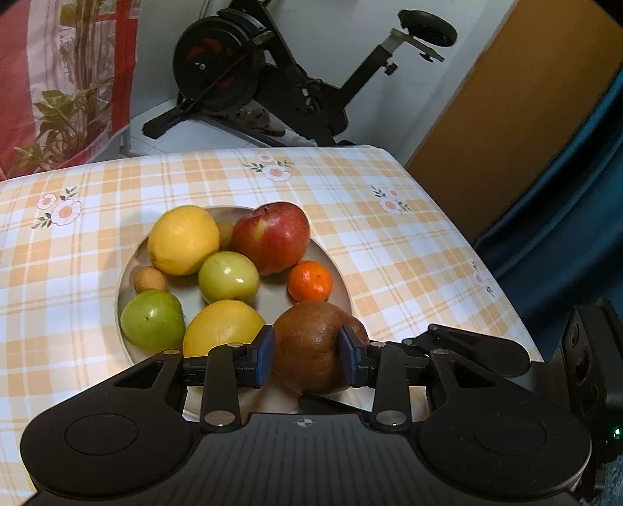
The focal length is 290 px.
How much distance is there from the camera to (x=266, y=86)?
1.015 m

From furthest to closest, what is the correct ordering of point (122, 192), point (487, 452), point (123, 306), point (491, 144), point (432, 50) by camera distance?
point (432, 50) → point (491, 144) → point (122, 192) → point (123, 306) → point (487, 452)

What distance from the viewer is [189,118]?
117.7 cm

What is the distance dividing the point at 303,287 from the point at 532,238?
0.727 meters

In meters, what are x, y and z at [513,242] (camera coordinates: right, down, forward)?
(0.616, -0.064, 0.699)

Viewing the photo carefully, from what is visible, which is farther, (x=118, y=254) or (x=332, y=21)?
(x=332, y=21)

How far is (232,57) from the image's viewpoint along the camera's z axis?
35.58 inches

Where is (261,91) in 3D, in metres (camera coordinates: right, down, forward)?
(-0.180, -0.714, 1.044)

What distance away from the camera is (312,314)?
16.2 cm

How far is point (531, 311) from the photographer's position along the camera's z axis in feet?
1.645

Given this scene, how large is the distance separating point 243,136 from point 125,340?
1262 mm

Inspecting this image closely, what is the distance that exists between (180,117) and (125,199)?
1128 millimetres

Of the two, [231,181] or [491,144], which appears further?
[491,144]

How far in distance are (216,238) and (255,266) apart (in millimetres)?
39

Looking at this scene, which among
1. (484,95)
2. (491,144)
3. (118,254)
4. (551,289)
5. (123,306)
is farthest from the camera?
(491,144)

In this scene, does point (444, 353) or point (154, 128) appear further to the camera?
point (154, 128)

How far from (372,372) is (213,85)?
1280mm

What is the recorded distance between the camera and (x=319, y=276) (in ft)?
0.813

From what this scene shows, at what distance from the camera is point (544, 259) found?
18.91 inches

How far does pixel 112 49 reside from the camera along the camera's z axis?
47.2 centimetres

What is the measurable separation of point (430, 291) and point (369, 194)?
0.167 meters

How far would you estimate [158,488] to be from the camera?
36mm

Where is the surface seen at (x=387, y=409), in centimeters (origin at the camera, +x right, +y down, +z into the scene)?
(2.1, 3.6, 6.4)
